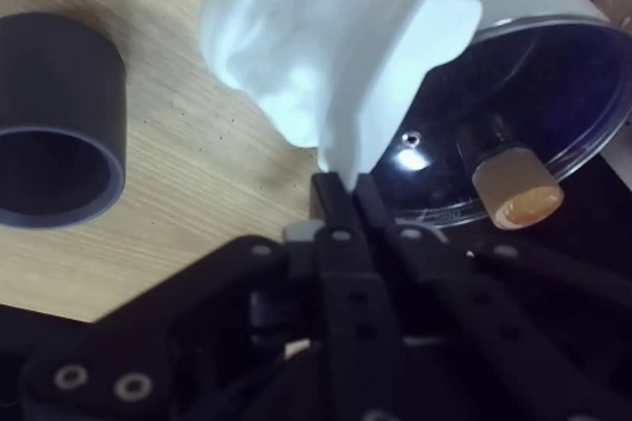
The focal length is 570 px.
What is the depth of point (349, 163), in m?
0.16
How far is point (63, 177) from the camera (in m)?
0.32
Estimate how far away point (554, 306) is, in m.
0.11
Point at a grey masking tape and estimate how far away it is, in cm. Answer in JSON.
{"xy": [42, 71], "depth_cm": 28.1}
